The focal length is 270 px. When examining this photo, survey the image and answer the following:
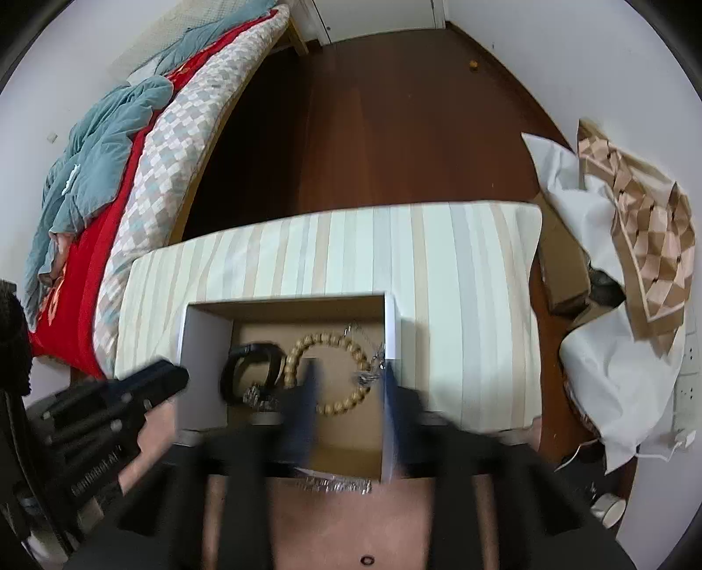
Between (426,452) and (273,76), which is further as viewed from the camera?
(273,76)

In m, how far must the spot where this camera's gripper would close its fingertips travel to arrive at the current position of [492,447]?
0.080

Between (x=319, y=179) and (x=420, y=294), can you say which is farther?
(x=319, y=179)

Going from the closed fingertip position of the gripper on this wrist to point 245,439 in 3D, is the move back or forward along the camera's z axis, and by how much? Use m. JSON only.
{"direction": "back", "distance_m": 0.062}

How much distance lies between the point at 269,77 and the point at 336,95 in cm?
74.9

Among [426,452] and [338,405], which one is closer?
[426,452]

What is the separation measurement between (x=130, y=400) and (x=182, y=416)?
0.318 ft

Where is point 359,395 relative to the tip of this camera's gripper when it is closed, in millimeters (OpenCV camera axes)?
(7, 44, 86)

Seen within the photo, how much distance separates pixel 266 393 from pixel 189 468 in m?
0.179

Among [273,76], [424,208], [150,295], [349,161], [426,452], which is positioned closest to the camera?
[426,452]

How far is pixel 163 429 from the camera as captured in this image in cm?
26.1

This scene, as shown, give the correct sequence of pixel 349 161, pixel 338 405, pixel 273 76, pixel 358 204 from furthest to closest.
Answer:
pixel 273 76 > pixel 349 161 > pixel 358 204 > pixel 338 405

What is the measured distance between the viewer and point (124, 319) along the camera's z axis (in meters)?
0.336

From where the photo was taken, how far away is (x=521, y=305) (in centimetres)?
20.6

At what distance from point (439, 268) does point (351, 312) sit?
0.091m

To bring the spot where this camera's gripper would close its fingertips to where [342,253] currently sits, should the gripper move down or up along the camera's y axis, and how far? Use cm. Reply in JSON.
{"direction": "up", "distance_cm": 8.0}

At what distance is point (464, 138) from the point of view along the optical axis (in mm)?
773

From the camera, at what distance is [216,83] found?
0.543 m

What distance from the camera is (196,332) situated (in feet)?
0.705

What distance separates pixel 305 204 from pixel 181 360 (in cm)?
74.6

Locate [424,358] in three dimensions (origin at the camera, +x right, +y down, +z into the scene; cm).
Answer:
(6.3, 5.0, 21.4)

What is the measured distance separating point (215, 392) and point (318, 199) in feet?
2.411

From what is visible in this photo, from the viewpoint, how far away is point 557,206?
0.437 m

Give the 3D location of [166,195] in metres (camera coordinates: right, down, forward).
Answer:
(-0.359, -0.202, 0.417)

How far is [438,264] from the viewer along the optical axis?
0.765ft

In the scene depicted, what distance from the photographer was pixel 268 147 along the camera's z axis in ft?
3.292

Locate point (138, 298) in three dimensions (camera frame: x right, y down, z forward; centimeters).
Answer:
(-33.8, 0.0, 33.8)
